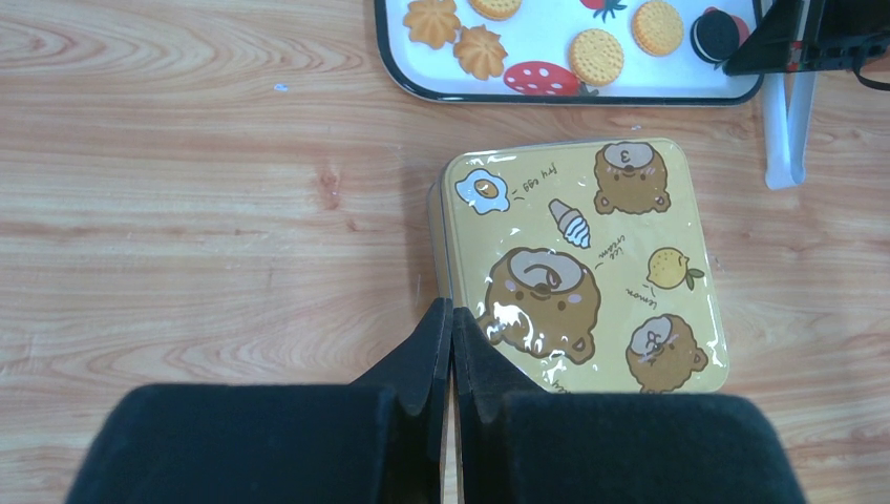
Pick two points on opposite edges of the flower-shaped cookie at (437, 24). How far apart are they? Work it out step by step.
Real size ≈ 4.4 cm
Opposite edges: (404, 24), (460, 24)
Apparent size = 460 − 404 = 56 px
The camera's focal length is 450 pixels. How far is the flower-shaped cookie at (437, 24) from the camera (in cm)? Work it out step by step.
Depth = focal length × real size ÷ apparent size = 450 × 4.4 ÷ 56 = 35.4 cm
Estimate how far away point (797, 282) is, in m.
0.420
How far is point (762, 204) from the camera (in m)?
0.419
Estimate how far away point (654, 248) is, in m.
0.314
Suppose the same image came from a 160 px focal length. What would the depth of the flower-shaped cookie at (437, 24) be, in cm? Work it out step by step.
Depth = focal length × real size ÷ apparent size = 160 × 4.4 ÷ 56 = 12.6 cm
